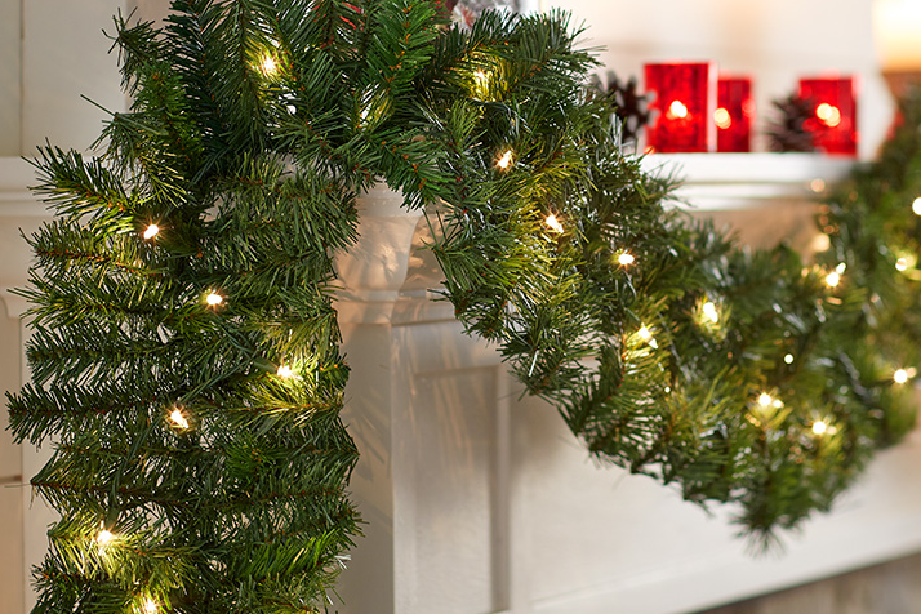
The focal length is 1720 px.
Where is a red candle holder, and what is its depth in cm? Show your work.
Location: (681, 107)
Edge pixels: (680, 151), (684, 63)
Span in pixels = √((684 − 680)² + (151 − 63)²) = 88 px
Physical span ≈ 7.6 cm
Distance = focal length × physical span ÷ span in pixels = 1720 × 7.6 ÷ 88 = 148.5 cm
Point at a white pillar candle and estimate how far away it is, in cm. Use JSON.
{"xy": [916, 30], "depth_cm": 169.5}
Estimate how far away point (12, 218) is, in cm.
127.6
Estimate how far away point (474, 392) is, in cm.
138.5
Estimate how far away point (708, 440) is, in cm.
130.9
